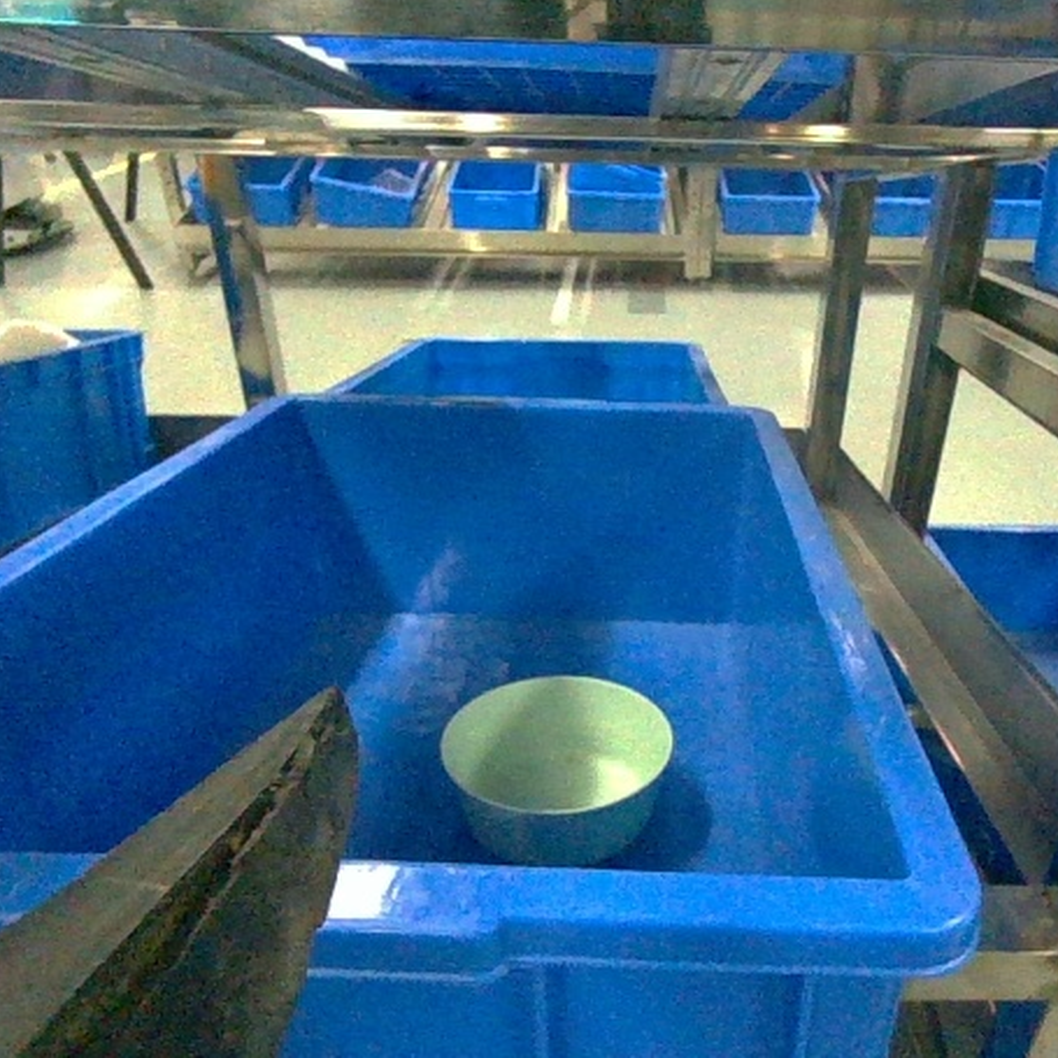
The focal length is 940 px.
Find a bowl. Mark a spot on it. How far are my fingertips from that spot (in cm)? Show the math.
Where the fingertips would meet: pixel (743, 728), depth ~ 10.1 cm
Bowl: pixel (559, 766), depth ~ 53.5 cm
Forward = object depth - fingertip depth = 53.5 - 10.1 = 43.4 cm
Right of the fingertips ~ -6.7 cm
Down from the fingertips ~ 12.0 cm
Distance = sqrt(forward**2 + right**2 + down**2) = sqrt(43.4**2 + (-6.7)**2 + 12.0**2) = 45.5 cm
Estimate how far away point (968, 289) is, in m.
1.003
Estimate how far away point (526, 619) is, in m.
0.721
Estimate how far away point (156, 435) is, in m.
1.139
